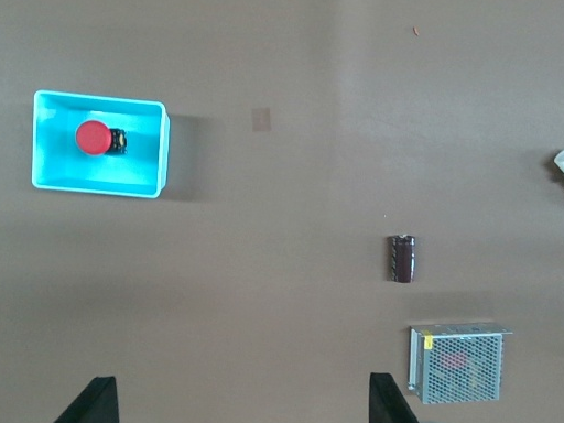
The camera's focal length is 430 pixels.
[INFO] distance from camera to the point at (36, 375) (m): 0.575
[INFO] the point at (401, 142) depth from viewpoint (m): 0.577
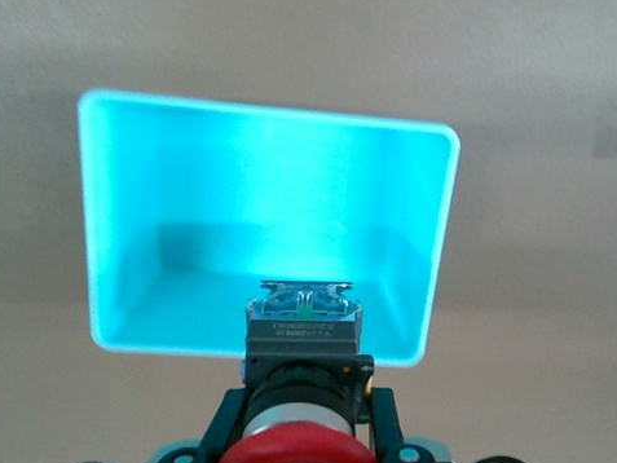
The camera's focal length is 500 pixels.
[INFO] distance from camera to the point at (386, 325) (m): 0.256
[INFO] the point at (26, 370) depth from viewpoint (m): 0.313
